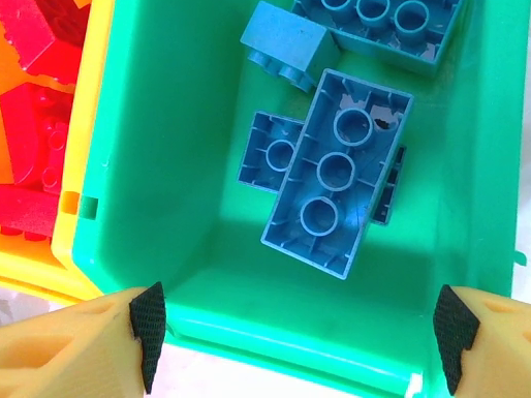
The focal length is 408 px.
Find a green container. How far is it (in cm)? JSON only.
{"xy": [121, 109], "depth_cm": 13.0}
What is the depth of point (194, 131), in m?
0.170
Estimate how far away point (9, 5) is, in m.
0.175
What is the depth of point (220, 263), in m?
0.195
